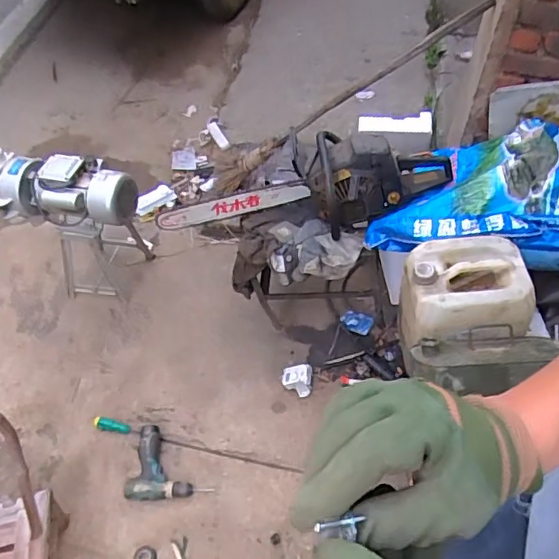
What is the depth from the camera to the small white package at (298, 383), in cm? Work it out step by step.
Edges: (301, 363), (301, 398)
Real size across the line of sight ≈ 10.2 cm
Size in the image = 398 - 363 = 35 px
Focal length ≈ 540 px
Depth = focal length · real size / size in the image = 540 · 10.2 / 35 = 157.4 cm
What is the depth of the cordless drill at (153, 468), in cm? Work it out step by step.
Edges: (123, 488), (214, 489)
Real size across the line of sight ≈ 25.4 cm
Size in the image = √((214 - 123)² + (489 - 488)²) = 91 px
Depth = focal length · real size / size in the image = 540 · 25.4 / 91 = 150.7 cm
